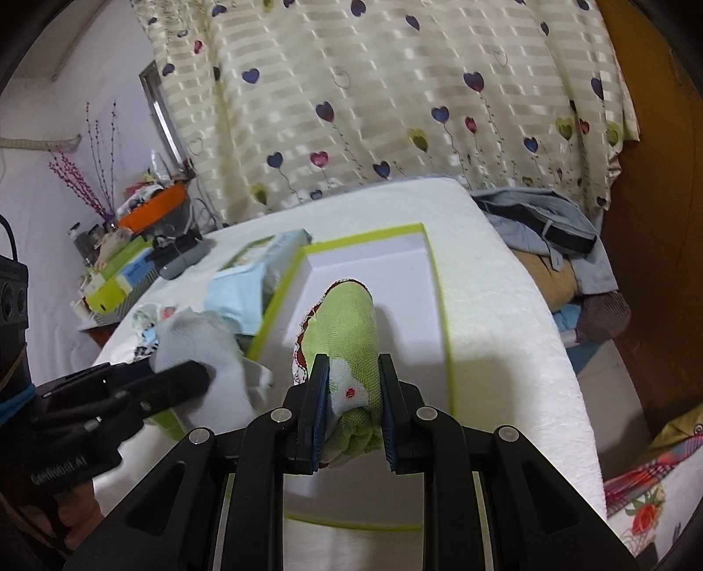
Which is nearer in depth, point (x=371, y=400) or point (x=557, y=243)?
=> It looks like point (x=371, y=400) is nearer.
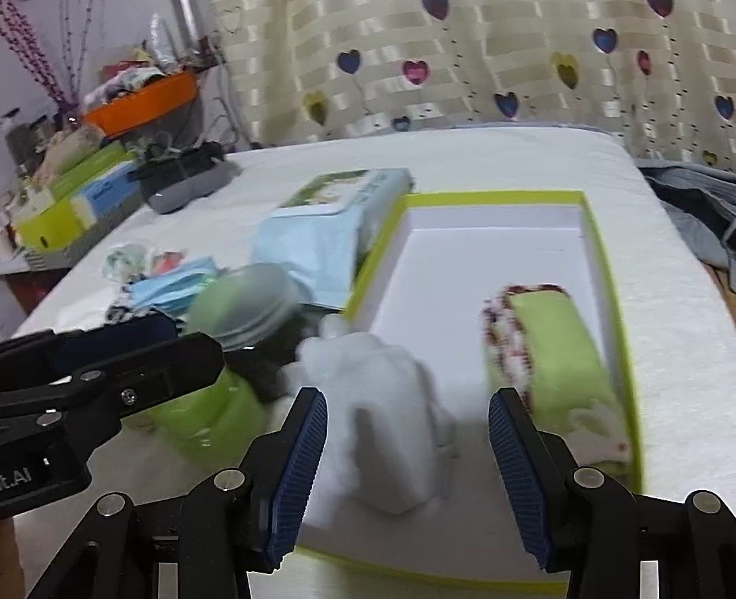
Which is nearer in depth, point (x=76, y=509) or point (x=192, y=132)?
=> It looks like point (x=76, y=509) is nearer.
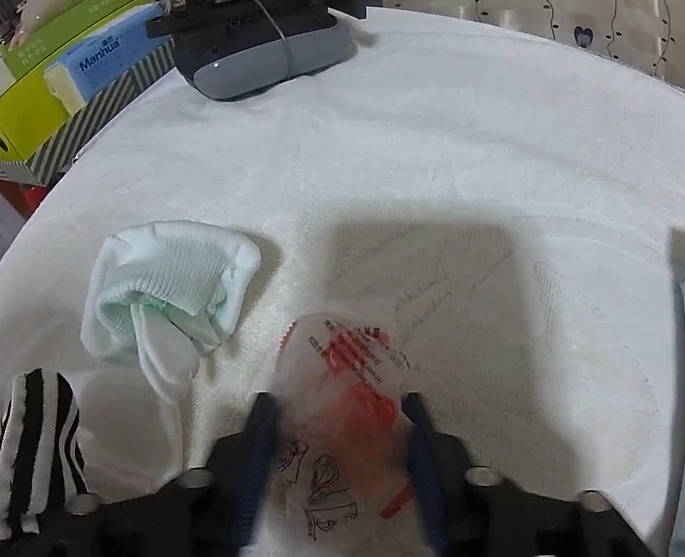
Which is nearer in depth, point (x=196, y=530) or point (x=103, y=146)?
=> It looks like point (x=196, y=530) is nearer.
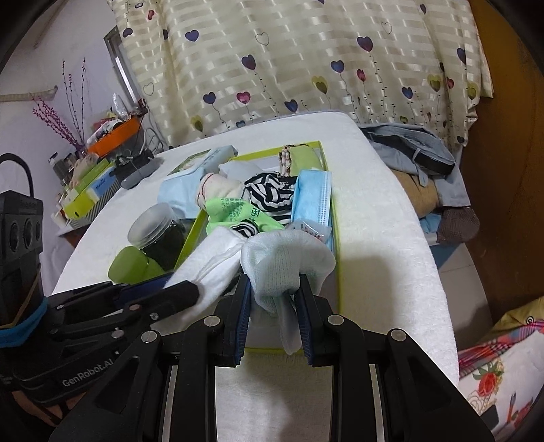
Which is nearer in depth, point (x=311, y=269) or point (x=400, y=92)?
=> It looks like point (x=311, y=269) is nearer.
